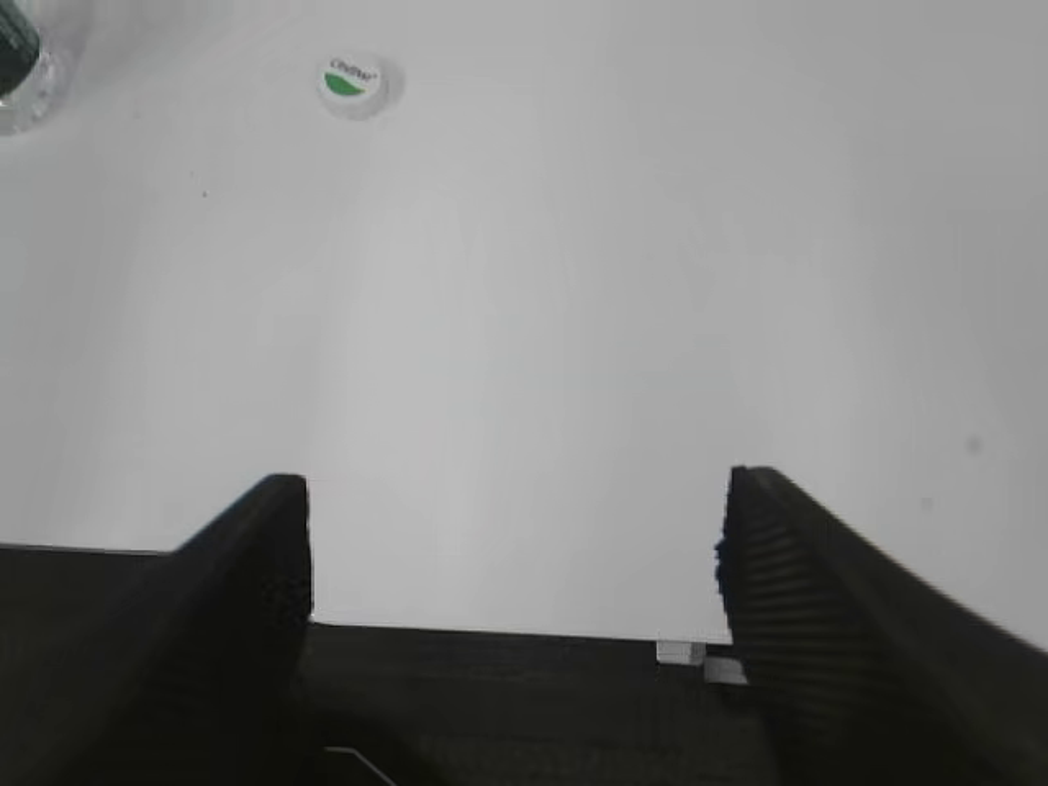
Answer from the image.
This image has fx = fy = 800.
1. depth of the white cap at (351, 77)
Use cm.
40.7
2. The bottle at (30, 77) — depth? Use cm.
37.1
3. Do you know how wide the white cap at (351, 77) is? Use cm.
3.3
